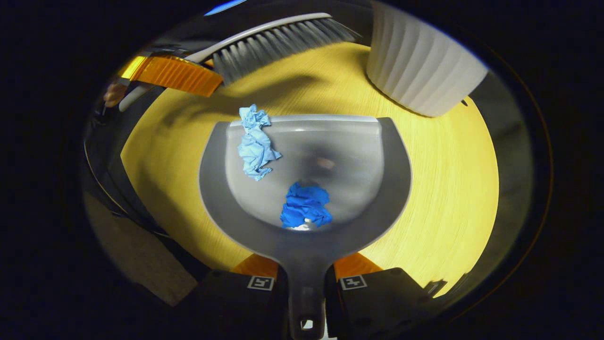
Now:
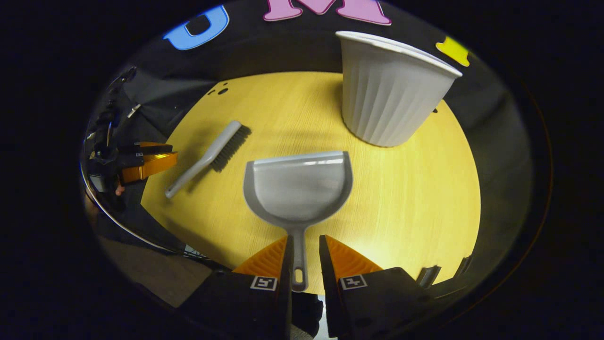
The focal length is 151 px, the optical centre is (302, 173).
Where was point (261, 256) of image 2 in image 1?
on the gripper
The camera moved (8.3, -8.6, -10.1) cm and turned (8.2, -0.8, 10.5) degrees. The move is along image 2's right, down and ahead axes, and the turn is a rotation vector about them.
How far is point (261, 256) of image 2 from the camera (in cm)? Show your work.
In image 1: it moves with the camera, so can't triangulate
Depth ≈ 10.3 cm
